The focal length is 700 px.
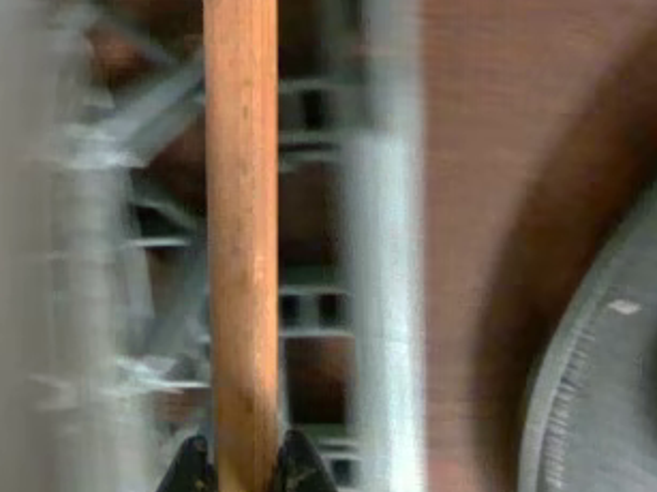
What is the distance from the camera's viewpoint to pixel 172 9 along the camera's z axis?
21.0cm

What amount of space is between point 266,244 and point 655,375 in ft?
0.70

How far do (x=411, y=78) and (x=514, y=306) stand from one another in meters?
0.09

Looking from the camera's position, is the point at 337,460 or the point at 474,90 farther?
the point at 337,460

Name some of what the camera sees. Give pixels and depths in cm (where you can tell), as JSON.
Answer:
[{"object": "chopstick", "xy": [240, 161], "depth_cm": 8.0}, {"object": "rack", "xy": [360, 161]}]

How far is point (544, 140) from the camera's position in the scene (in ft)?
0.73

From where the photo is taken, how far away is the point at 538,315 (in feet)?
0.81

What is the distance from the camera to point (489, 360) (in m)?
0.26

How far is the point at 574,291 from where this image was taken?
0.24 m

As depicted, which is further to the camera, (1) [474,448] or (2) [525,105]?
(1) [474,448]

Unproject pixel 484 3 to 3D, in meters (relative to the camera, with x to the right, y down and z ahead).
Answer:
(0.046, -0.072, 0.209)

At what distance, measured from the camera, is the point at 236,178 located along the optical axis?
0.262ft

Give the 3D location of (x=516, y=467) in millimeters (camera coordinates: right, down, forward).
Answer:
(68, 82, 266)

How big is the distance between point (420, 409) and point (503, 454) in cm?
3.7

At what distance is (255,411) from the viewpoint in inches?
3.25

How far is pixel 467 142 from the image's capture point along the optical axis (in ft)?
0.74

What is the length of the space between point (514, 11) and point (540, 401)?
133 millimetres

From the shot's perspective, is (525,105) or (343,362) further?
(343,362)
